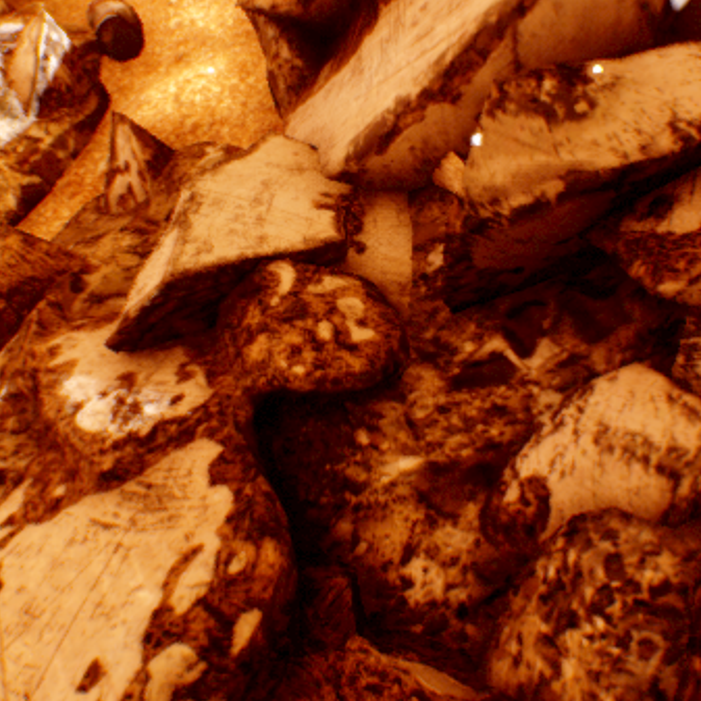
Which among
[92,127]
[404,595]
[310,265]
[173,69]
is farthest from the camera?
[173,69]

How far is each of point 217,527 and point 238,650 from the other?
46 cm

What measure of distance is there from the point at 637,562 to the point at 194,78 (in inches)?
244

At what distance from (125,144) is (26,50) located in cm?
191

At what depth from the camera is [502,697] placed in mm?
2762

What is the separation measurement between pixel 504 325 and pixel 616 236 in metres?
0.76

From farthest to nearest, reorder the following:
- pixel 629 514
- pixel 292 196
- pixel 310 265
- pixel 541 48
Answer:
pixel 292 196
pixel 310 265
pixel 541 48
pixel 629 514

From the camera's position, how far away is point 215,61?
690 cm

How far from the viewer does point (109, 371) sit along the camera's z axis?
3988mm

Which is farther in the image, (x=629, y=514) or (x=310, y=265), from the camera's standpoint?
(x=310, y=265)

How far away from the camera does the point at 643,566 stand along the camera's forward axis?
8.13 ft

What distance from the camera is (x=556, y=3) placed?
10.6ft

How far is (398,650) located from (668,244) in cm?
212

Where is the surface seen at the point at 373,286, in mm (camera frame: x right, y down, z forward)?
(139, -416, 4038)

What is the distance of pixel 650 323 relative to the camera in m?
3.40

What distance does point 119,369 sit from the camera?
13.1 feet

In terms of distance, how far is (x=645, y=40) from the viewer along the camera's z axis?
131 inches

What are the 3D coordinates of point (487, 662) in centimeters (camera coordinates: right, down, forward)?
(55, 121, 291)

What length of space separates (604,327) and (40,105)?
5.75 m

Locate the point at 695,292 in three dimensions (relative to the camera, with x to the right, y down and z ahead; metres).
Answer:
(1.52, -0.27, 2.93)

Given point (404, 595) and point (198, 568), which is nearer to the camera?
point (198, 568)

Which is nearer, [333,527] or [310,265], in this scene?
[333,527]

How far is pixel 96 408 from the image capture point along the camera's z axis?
3692 mm
